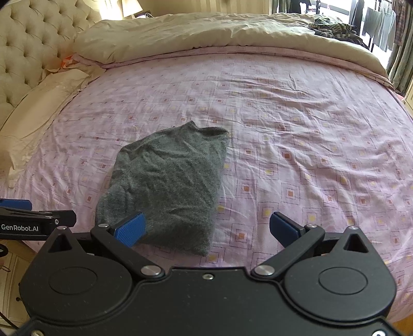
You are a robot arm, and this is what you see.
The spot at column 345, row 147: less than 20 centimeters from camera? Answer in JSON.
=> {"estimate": false}
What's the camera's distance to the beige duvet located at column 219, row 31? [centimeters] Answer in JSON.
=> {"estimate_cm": 63.7}
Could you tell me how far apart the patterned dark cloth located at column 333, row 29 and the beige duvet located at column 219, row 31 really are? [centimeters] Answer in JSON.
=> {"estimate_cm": 64.0}
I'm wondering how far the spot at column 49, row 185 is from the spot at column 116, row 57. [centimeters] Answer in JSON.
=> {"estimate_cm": 66.2}
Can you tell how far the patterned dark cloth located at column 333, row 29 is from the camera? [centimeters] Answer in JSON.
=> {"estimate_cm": 64.3}
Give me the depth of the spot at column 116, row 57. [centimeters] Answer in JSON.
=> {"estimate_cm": 73.3}
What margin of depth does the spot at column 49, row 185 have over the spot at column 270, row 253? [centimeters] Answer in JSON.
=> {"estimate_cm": 13.1}
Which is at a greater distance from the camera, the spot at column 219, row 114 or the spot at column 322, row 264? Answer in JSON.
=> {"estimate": "spot at column 219, row 114"}
